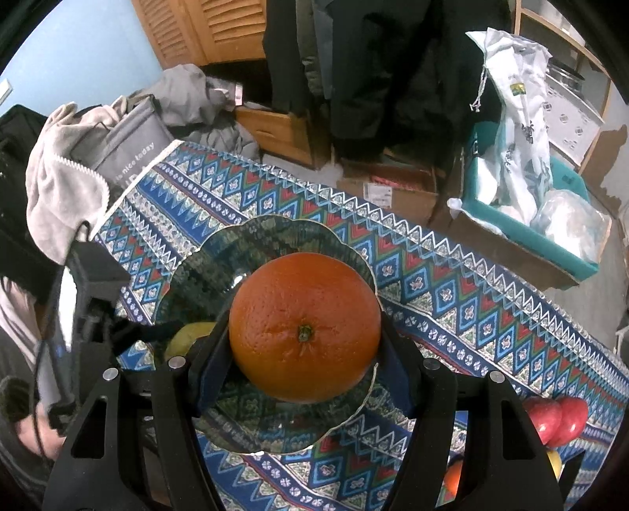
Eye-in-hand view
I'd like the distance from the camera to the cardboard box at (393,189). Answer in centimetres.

56.8 cm.

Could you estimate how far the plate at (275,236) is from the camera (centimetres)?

28.3 cm.

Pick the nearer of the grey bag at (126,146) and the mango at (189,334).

The mango.

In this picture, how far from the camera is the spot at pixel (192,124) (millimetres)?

643 mm.

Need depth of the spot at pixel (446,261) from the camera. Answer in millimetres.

231 mm.

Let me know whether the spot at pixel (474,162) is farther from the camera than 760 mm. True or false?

False.

